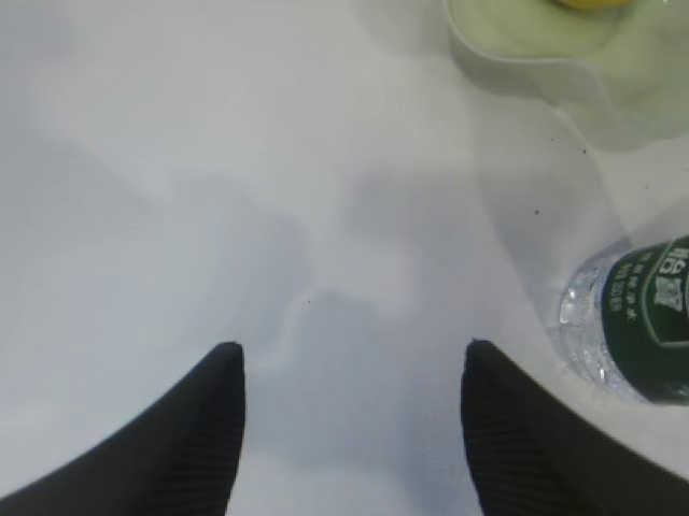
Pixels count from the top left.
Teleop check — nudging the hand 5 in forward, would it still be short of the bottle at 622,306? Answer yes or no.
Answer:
no
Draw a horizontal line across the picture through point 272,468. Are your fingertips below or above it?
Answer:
The fingertips appear above point 272,468 in the picture.
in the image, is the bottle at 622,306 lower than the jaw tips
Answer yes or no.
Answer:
No.
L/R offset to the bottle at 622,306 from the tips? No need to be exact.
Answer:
With respect to the gripper tips, the lateral displacement of the bottle at 622,306 is 9 cm to the right.
